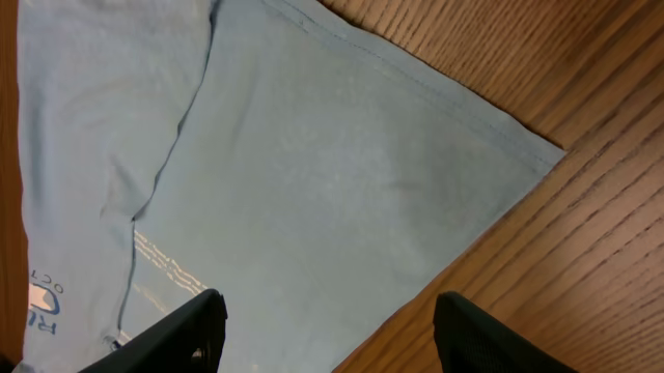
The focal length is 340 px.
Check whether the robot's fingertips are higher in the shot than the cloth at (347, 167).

no

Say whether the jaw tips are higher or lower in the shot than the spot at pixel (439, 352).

higher

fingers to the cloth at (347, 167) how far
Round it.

5 inches

